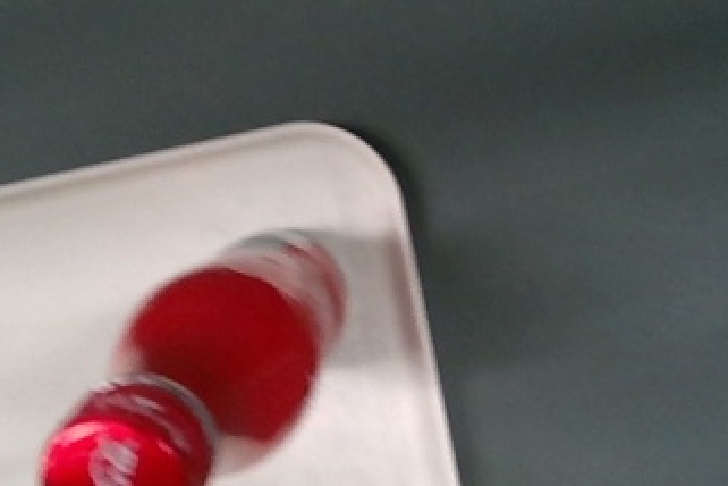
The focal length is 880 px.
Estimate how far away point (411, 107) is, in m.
0.32
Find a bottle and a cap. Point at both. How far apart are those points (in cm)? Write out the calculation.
Bottle: pixel (223, 348), depth ≈ 20.0 cm
Cap: pixel (128, 462), depth ≈ 16.0 cm
Difference across the image ≈ 2.0 cm
Depth difference = 20.0 - 16.0 = 4.0 cm
Distance = sqrt(difference across the image^2 + depth difference^2) = sqrt(2.0^2 + 4.0^2) = 4.5 cm
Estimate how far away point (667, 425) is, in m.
0.32
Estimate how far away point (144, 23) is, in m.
0.33
